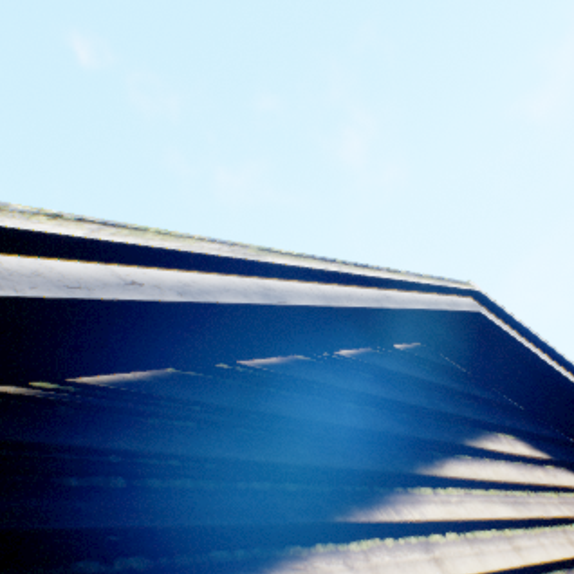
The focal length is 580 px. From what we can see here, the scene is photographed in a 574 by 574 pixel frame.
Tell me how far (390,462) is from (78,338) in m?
1.69

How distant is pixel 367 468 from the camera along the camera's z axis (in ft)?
8.83

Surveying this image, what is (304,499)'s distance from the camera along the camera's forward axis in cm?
226

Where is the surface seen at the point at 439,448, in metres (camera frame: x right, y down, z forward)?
(0.93, 0.99, 3.32)

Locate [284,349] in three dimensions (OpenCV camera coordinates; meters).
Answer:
(0.00, 0.33, 2.90)

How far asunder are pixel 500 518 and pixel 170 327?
230 centimetres

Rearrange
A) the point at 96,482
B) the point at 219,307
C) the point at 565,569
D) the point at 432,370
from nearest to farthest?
the point at 96,482 → the point at 219,307 → the point at 565,569 → the point at 432,370

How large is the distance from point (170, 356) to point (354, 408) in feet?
3.79

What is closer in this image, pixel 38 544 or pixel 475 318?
pixel 38 544

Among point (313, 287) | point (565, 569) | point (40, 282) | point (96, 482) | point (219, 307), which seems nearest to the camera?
point (40, 282)

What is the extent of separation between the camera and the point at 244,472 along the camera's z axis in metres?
2.18

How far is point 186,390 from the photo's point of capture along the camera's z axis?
2.33 m

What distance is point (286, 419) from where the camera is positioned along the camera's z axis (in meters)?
2.59

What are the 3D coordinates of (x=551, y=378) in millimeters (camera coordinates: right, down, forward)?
(2260, 782, 4593)

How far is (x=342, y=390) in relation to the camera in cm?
310

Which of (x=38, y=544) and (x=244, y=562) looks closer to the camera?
(x=38, y=544)

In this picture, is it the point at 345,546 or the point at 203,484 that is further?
the point at 345,546

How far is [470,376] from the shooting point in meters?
4.63

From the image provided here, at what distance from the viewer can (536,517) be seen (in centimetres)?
347

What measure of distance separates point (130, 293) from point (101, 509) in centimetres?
64

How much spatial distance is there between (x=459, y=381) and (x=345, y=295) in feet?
7.02

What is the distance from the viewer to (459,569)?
253 cm

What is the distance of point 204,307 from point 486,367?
11.2 ft
